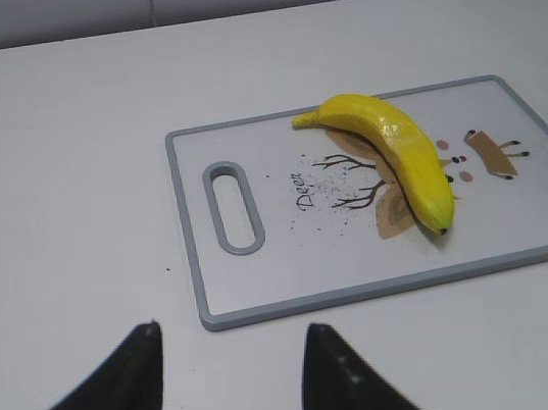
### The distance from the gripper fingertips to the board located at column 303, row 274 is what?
28.2cm away.

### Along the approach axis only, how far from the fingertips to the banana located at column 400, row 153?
33.4cm or so.

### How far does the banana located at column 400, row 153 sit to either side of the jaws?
14.9cm right or so.

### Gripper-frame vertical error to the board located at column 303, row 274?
Shift 10.0cm down.

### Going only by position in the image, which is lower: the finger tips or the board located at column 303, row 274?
The finger tips are lower in the image.

